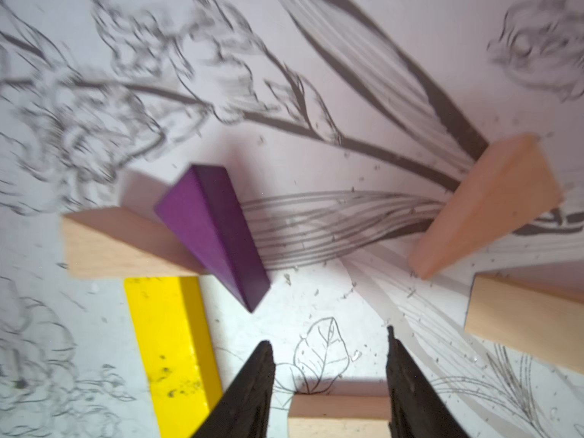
Question: If a divider is placed between the purple wedge near 214,231 and the beige wedge near 124,245, on which side of it in the image does the beige wedge near 124,245 end up, left or right?
Answer: Left

Question: Would light from a torch held at the purple wedge near 214,231 have to travel left or right across the picture to reach the beige wedge near 124,245?
Answer: Left

